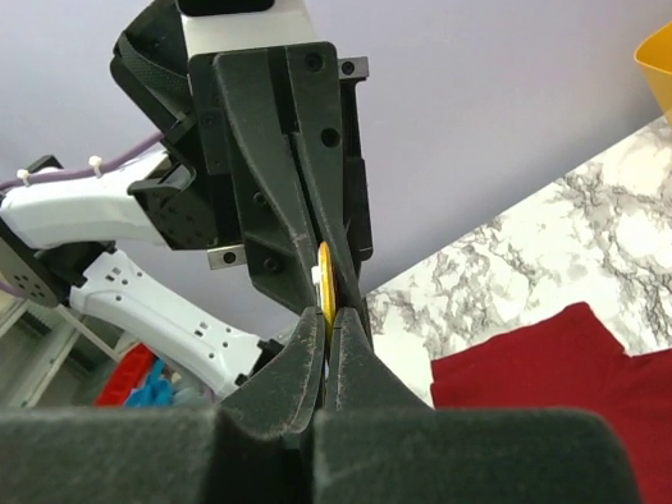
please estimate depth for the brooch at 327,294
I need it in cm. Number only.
15.0
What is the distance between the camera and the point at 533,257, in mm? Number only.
625
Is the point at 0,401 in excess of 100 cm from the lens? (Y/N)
Y
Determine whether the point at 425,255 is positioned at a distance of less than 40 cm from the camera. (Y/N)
N
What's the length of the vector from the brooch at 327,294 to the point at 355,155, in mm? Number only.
107
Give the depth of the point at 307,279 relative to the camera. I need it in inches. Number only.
6.7
